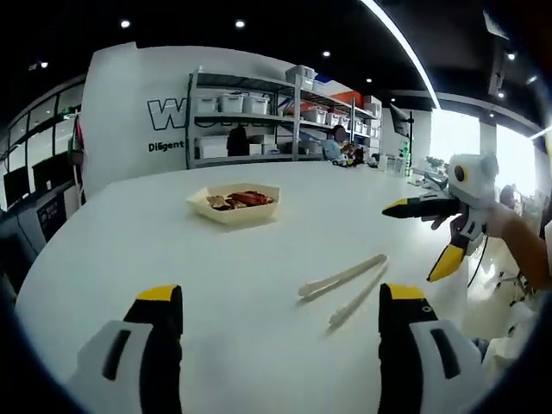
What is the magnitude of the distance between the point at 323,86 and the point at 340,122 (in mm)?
796

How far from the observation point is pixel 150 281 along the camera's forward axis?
0.548 ft

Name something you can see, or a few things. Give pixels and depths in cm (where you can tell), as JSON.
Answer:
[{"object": "container", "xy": [235, 205]}, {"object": "white table", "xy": [129, 250], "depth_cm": 21.4}]

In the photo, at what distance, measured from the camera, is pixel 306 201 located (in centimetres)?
47.3

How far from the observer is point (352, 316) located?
0.14 metres

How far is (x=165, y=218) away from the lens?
1.102 feet

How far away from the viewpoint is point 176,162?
223.4 centimetres

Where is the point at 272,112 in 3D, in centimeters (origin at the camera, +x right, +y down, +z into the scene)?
(-12.2, -156.5, 274.0)

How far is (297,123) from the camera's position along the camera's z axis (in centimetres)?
233.7

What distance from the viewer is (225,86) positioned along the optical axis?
7.169ft

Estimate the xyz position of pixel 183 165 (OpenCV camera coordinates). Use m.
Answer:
(-1.379, -0.599, 2.309)

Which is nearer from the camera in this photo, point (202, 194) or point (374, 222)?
point (374, 222)

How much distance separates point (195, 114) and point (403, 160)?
6.729 feet

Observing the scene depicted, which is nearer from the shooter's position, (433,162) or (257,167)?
(257,167)

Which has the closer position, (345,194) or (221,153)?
(345,194)

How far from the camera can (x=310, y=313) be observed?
0.15 metres

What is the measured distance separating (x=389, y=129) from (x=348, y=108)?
1.81m

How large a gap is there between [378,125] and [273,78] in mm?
2968
